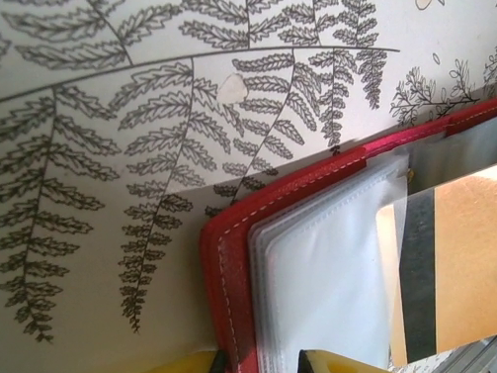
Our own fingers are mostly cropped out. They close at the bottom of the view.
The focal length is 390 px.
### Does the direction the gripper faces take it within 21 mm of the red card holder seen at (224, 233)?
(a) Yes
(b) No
b

